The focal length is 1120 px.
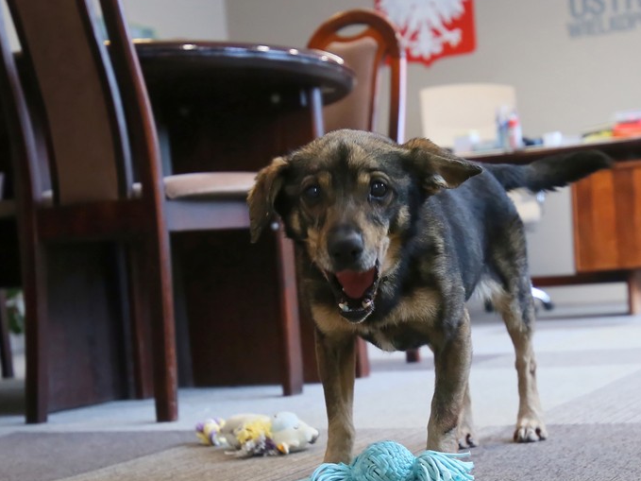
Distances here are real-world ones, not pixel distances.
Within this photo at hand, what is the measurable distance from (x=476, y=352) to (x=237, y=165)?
3.85 ft

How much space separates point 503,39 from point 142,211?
5.64 meters

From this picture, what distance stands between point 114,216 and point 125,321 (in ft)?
2.03

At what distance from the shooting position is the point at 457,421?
1.56m

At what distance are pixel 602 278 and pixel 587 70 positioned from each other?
2431 mm

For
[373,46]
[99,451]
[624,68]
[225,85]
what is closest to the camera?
[99,451]

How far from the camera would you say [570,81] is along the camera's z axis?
7.55 m

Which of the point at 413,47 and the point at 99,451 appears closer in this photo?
the point at 99,451

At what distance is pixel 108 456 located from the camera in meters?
2.01

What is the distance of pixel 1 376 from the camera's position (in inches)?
169

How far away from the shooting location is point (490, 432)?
2018 millimetres

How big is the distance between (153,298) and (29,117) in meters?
0.60

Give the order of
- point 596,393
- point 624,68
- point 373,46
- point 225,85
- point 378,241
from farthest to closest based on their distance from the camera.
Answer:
1. point 624,68
2. point 373,46
3. point 225,85
4. point 596,393
5. point 378,241

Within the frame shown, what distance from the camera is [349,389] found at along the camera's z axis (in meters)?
1.65

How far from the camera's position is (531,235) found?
747 centimetres

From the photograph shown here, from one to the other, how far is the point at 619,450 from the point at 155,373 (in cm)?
113

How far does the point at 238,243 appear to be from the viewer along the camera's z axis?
3.19 meters

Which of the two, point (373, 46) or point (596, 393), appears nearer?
point (596, 393)

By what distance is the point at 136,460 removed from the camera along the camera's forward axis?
6.38ft

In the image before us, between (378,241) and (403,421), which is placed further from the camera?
(403,421)

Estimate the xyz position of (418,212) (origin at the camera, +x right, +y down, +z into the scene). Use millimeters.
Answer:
(135, -39, 1552)

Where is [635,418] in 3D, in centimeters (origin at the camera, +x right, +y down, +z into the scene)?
(56, 32, 204)

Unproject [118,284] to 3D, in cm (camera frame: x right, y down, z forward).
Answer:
(-56, 12, 309)
